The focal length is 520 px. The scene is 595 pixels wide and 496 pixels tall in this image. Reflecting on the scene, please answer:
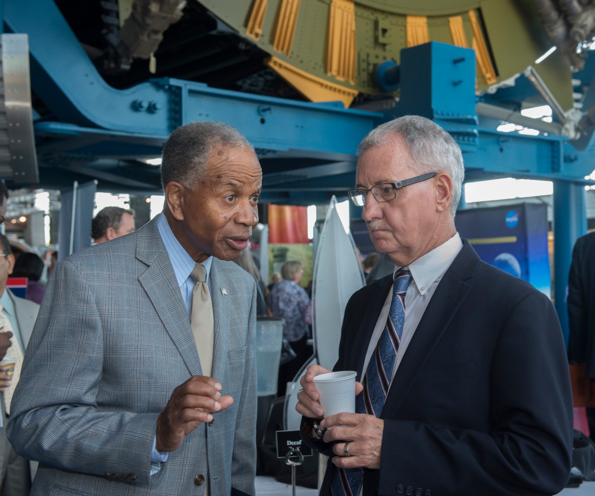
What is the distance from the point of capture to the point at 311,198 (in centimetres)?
1019

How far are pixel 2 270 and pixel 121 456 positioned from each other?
1.99 metres

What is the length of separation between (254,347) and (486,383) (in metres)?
0.90

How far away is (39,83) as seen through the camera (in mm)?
4289

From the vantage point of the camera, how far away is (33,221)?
32719mm

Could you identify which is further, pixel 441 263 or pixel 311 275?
pixel 311 275

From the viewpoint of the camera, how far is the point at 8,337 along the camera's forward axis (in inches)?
104

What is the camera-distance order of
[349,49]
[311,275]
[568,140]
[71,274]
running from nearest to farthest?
[71,274] → [349,49] → [568,140] → [311,275]

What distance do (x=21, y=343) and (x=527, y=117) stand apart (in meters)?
7.80

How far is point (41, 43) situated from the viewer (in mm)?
4113

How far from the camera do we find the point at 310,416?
153cm

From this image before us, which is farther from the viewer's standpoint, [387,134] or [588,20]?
[588,20]

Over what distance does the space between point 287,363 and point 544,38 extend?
594 centimetres

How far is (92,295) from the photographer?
58.3 inches

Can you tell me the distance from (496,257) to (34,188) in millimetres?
6477

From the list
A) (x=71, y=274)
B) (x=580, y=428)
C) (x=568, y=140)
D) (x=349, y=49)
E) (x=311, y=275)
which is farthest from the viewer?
(x=311, y=275)

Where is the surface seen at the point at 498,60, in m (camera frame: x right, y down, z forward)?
(2.78, -2.60, 7.26)

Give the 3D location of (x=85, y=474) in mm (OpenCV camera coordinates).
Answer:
(-602, 647, 1491)

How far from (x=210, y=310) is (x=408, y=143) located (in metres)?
0.84

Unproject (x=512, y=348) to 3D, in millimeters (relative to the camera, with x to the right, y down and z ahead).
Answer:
(559, 261, 1362)

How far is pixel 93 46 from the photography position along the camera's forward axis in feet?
28.5

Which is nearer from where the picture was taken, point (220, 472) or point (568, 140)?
point (220, 472)

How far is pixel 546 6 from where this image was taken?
7.00m
